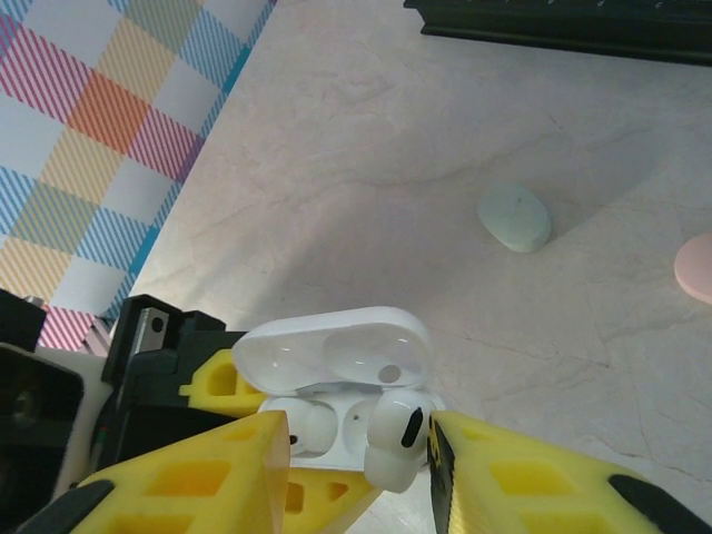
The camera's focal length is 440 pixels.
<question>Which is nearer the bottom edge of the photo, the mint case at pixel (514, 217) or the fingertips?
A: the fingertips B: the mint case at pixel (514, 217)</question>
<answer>A: the fingertips</answer>
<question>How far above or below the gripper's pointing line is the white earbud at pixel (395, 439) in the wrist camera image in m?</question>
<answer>down 0.007 meters</answer>
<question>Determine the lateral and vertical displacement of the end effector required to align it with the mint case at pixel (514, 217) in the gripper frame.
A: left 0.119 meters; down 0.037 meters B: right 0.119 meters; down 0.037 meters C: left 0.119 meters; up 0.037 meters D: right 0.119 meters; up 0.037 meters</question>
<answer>B: right 0.119 meters; down 0.037 meters</answer>
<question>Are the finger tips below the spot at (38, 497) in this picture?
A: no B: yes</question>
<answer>A: no</answer>
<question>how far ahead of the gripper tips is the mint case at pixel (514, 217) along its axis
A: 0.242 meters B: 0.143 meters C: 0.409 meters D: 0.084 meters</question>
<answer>A: 0.242 meters</answer>
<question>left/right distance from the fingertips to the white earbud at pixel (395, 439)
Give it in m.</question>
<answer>right 0.009 meters</answer>
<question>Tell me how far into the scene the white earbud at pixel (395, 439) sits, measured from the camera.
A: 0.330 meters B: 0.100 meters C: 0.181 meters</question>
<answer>B: 0.100 meters</answer>
